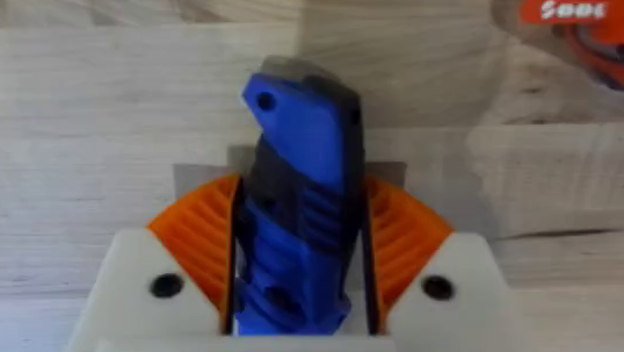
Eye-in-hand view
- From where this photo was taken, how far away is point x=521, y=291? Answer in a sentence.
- In camera coordinates, point x=521, y=291 has a depth of 234 millimetres.
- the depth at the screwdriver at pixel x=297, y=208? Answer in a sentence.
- The screwdriver at pixel x=297, y=208 has a depth from the camera of 169 millimetres.
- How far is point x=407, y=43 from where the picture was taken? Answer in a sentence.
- Looking through the camera, point x=407, y=43 is about 176 millimetres away.
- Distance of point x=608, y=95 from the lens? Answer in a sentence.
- From the viewpoint of this photo, point x=608, y=95 is 190 millimetres away.
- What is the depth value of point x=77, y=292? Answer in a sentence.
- The range from the camera to point x=77, y=292 is 222 millimetres.
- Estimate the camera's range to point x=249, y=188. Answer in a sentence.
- From the viewpoint of this photo, point x=249, y=188 is 189 millimetres away.
